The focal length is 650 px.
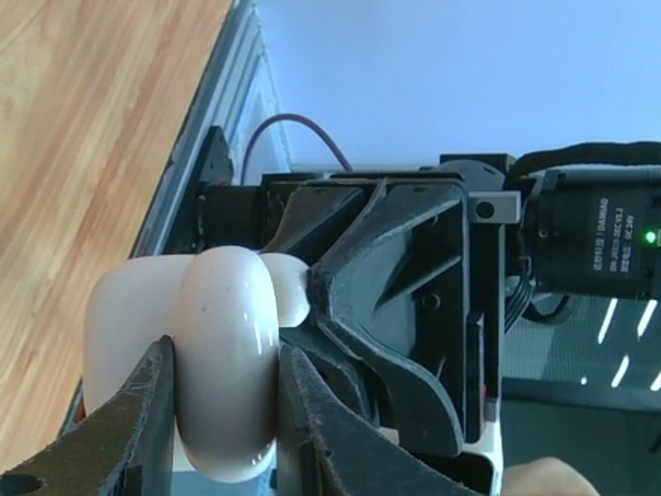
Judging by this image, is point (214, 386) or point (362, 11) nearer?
point (214, 386)

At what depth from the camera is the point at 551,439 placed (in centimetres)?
451.0

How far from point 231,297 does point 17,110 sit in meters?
0.292

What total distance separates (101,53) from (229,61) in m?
0.271

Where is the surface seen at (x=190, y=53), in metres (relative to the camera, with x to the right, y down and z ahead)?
(-0.133, -0.184, 0.611)

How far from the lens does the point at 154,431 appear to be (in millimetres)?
92

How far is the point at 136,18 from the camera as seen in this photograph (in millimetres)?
503

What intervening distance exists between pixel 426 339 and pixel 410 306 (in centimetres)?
1.8

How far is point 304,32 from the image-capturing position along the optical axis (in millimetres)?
816

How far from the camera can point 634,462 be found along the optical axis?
4.490 m

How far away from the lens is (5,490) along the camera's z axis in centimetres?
6.4

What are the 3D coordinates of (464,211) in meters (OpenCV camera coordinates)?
(0.041, -0.011, 0.213)

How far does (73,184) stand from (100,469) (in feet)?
1.251

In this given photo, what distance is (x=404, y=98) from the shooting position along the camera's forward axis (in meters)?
0.880

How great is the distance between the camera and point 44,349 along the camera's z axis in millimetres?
390

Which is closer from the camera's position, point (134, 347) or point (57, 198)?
point (134, 347)

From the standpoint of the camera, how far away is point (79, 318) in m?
0.429

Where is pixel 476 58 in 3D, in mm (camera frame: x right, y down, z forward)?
(170, -225, 819)

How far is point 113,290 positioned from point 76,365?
0.308 metres

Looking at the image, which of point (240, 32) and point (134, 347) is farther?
point (240, 32)

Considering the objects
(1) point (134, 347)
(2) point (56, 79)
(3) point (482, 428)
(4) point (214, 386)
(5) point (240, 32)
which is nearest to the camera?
(4) point (214, 386)

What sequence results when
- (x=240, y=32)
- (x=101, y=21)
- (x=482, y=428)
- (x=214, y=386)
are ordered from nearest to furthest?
1. (x=214, y=386)
2. (x=482, y=428)
3. (x=101, y=21)
4. (x=240, y=32)

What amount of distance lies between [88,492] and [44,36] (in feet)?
1.265
